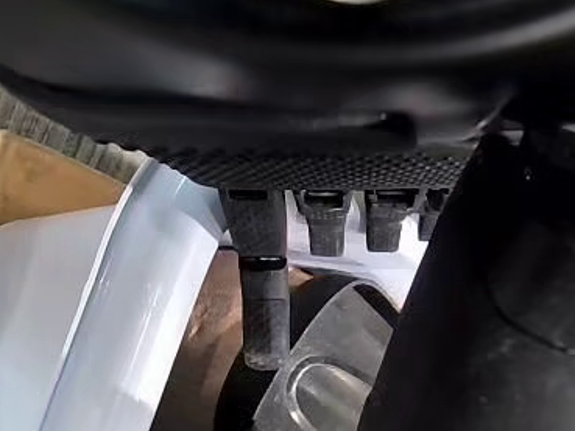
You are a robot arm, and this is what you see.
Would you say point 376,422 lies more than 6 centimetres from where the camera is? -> Yes.
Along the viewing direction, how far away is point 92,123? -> ~7.0 centimetres.
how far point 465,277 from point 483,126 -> ~2.1 centimetres.
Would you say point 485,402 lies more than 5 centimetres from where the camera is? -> Yes.
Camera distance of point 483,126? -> ~6.0 centimetres.
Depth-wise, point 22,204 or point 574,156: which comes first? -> Point 574,156.
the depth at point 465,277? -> ~6.4 centimetres.
